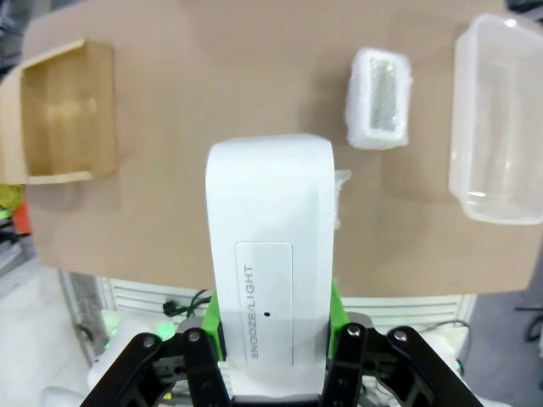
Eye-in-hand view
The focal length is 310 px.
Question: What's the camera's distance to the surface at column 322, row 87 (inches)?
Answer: 18.6 in.

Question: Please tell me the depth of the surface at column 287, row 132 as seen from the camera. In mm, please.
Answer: 499 mm.

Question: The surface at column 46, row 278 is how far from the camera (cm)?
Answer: 151.1 cm.

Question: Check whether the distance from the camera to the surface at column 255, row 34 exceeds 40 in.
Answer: No.

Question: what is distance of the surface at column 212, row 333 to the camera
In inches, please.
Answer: 4.4 in.

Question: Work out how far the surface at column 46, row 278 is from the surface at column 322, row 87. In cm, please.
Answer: 190.2 cm.

